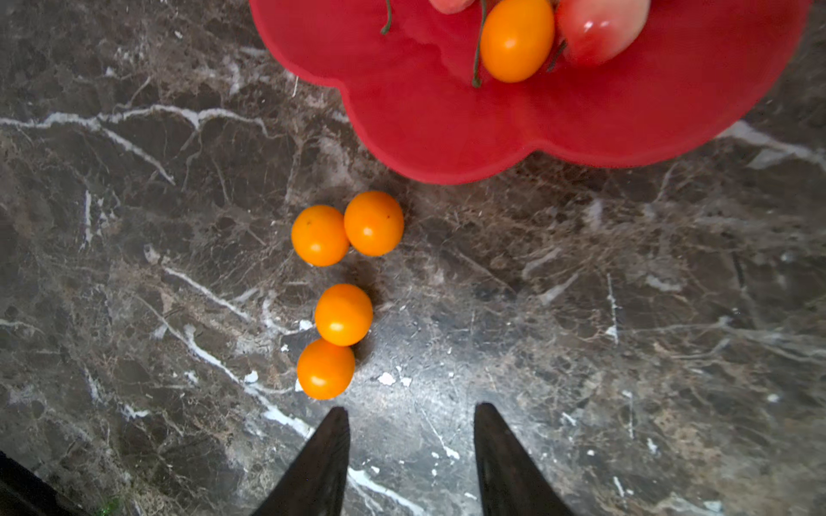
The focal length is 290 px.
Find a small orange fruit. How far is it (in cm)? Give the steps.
Pixel: (374, 219)
Edge pixels: (344, 223), (403, 223)
Size in the image = 403 - 344 = 59 px
Real size ≈ 3.2 cm
Depth = focal length * real size / size in the image = 290 * 3.2 / 59 = 15.7 cm
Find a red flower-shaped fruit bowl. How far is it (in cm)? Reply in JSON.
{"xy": [629, 112], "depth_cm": 11.5}
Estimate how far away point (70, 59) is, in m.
0.232
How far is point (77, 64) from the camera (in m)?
0.231
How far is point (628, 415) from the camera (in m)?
0.153
